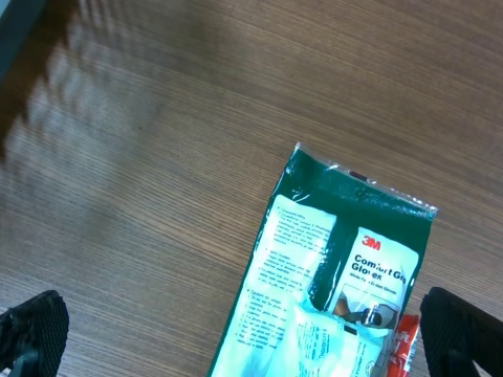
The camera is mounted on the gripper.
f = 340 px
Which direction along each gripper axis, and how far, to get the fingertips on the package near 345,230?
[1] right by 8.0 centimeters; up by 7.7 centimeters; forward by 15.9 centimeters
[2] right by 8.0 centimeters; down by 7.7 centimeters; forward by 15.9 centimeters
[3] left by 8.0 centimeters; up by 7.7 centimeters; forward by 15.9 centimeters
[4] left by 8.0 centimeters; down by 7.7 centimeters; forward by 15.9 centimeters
[2]
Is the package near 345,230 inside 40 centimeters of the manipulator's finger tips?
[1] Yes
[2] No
[1]
